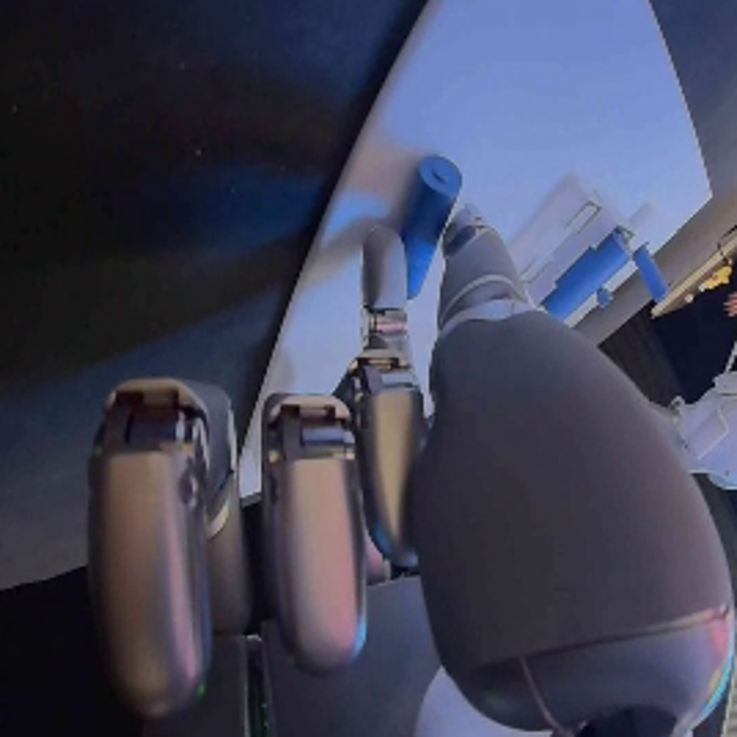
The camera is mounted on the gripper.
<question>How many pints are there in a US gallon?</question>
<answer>Eight pints</answer>
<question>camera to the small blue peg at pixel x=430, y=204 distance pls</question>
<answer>I'd estimate 11.2 cm.</answer>
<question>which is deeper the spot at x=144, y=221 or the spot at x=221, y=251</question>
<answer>My answer is the spot at x=221, y=251.</answer>
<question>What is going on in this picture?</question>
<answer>A grey robotic hand has its thumb and a finger close around a blue cylindrical object above a pale table, with other blue parts nearby.</answer>
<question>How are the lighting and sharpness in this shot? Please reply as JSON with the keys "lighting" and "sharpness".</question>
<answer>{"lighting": "dim and uneven, with a bluish cast", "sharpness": "somewhat soft"}</answer>
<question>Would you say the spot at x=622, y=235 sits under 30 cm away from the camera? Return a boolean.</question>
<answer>True</answer>
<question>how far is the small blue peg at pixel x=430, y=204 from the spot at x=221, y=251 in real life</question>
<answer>Around 6.8 cm.</answer>
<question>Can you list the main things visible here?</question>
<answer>There are grey robot fingers, an upright blue cylinder, a clear or whitish holder with blue cylindrical parts, a pale tabletop and a large dark surface.</answer>
